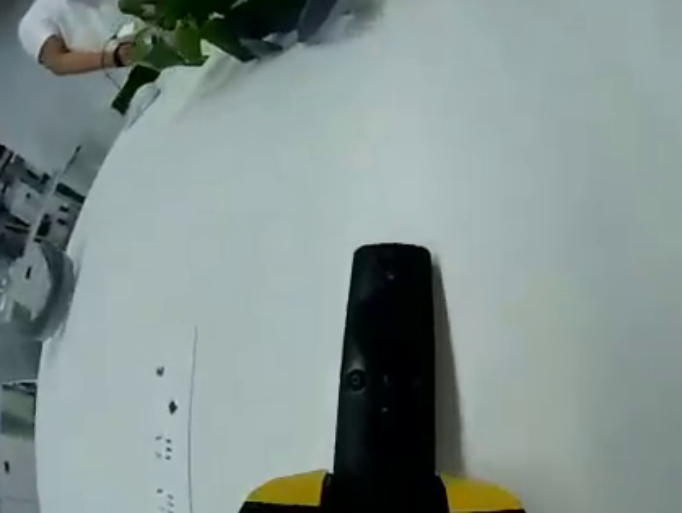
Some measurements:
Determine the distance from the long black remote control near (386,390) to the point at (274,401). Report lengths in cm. Somewhere around 8.7cm.
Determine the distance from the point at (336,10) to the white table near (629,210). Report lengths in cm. Somewhere around 37.7cm.
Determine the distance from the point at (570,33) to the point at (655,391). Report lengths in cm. Somewhere around 27.5cm.
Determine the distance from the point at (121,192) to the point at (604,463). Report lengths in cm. Somewhere around 64.5cm.
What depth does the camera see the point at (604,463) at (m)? Estimated at 0.088m.
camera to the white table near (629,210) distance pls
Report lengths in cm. Approximately 12.6cm.
